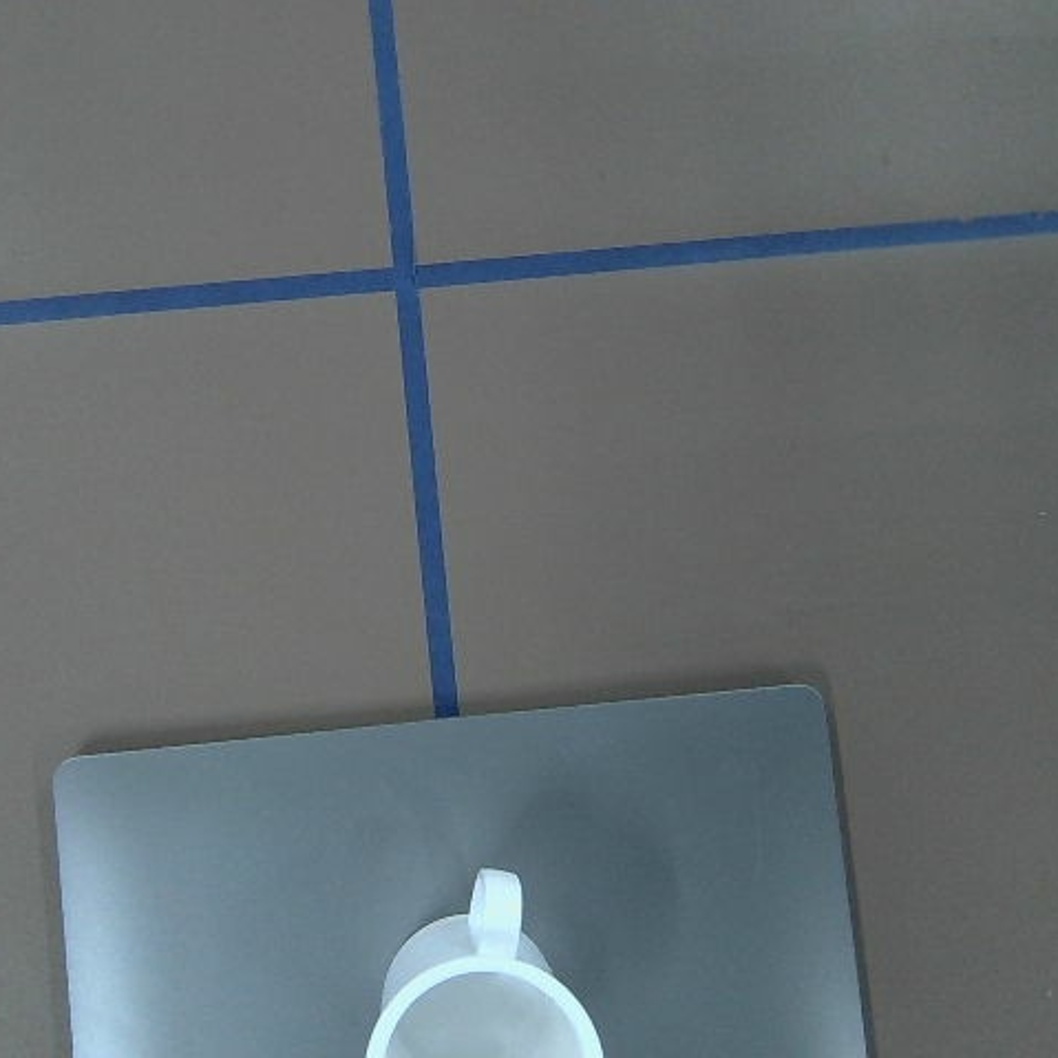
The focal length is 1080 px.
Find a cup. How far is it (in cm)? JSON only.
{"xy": [482, 1001], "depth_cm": 35.5}
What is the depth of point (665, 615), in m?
0.417
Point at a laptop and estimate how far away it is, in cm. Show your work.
Pixel: (221, 880)
Edges: (64, 929), (846, 869)
Size in the image = √((846 − 64)² + (929 − 869)²) = 784 px
True size ≈ 29.2 cm
Depth = focal length × true size ÷ size in the image = 1080 × 29.2 ÷ 784 = 40.2 cm
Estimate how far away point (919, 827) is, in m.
0.412
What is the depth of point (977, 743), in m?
0.415
